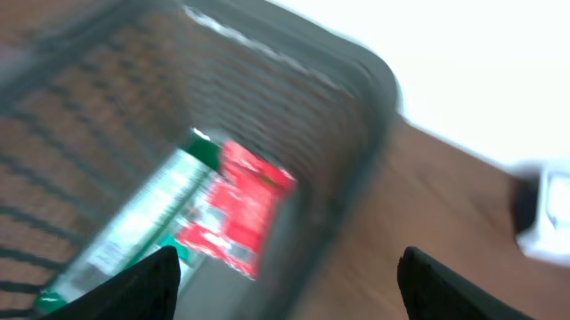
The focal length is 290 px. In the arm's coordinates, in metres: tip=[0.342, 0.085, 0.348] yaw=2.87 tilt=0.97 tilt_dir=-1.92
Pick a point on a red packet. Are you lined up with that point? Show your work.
Red packet: pixel (226, 232)
Going straight down, the gripper lands at: (257, 305)
Error right in the image ≈ -0.049 m
Error up in the image ≈ 0.092 m
Image right, in the arm's axes = (cos(yaw), sin(yaw)) = (cos(2.87), sin(2.87)) = (-0.963, 0.268)
Image up, in the arm's axes = (-sin(yaw), cos(yaw)) = (-0.268, -0.963)
Move = error right × image right + error up × image up = -0.049 × (-0.963, 0.268) + 0.092 × (-0.268, -0.963) = (0.023, -0.102) m
New position = tip + move = (0.342, 0.085) + (0.023, -0.102) = (0.365, -0.017) m
Distance to move = √(0.023² + (-0.102)²) = 0.105 m
Lined up (within 0.02 m)? 0.105 ≥ 0.02, so no
